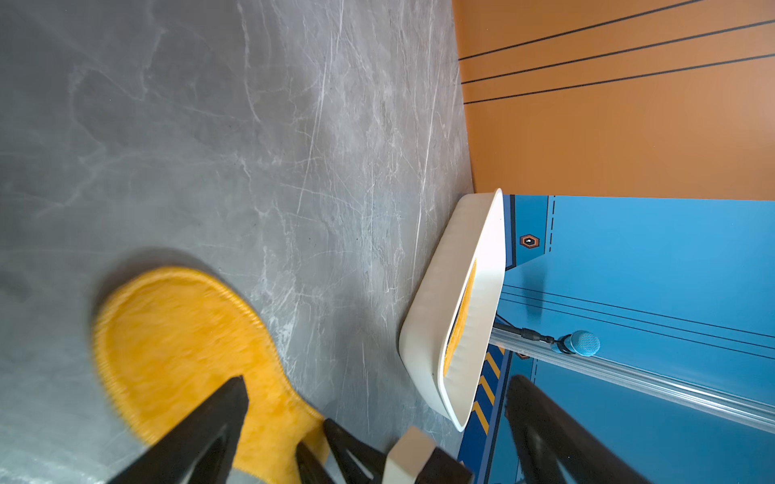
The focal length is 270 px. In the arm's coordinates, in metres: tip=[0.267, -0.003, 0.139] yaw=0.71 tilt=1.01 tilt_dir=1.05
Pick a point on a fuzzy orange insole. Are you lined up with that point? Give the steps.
Fuzzy orange insole: at (181, 336)
Going straight down, the gripper lands at: (207, 307)
Error right in the image ~ -0.015 m
Error up in the image ~ -0.011 m
Image right, in the arm's axes = (cos(yaw), sin(yaw)) = (cos(0.71), sin(0.71)) = (0.758, 0.652)
Image up, in the arm's axes = (-sin(yaw), cos(yaw)) = (-0.652, 0.758)
Move = error right * image right + error up * image up = -0.015 * (0.758, 0.652) + (-0.011) * (-0.652, 0.758) = (-0.004, -0.018) m
Target = tip + move = (0.267, -0.003) + (-0.004, -0.018) = (0.263, -0.021) m
Length of the move = sqrt((-0.004)**2 + (-0.018)**2) = 0.018 m
Lined up (within 0.02 m)? 0.018 < 0.02, so yes
